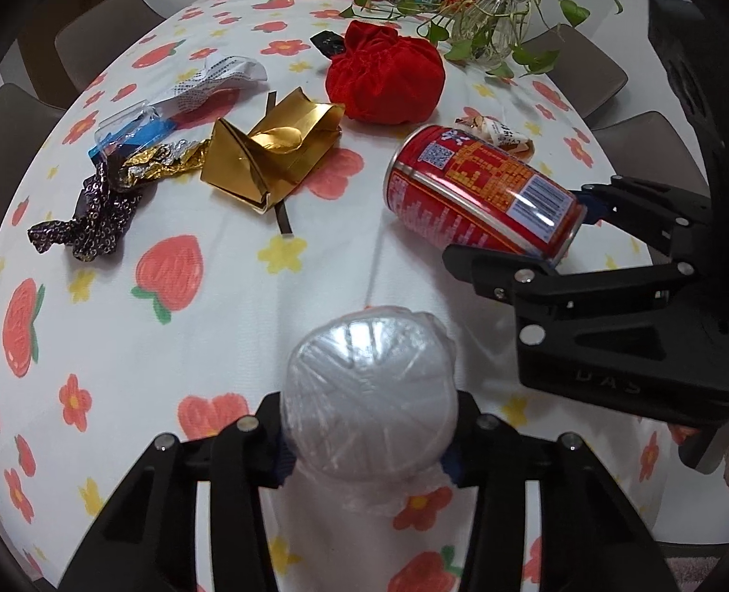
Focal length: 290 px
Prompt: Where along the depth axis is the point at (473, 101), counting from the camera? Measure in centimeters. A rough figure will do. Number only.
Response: 24

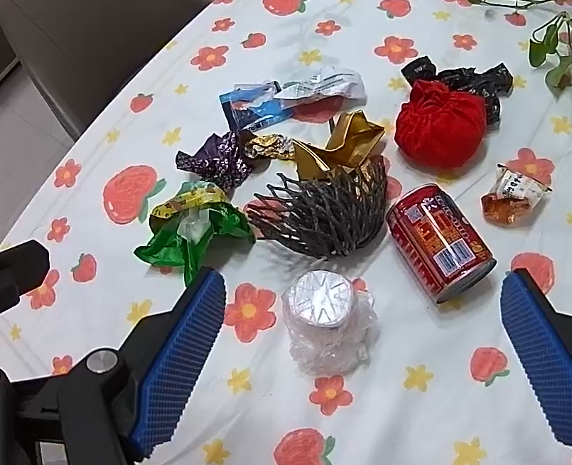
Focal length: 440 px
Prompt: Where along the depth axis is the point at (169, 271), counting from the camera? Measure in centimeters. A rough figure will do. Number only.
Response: 43

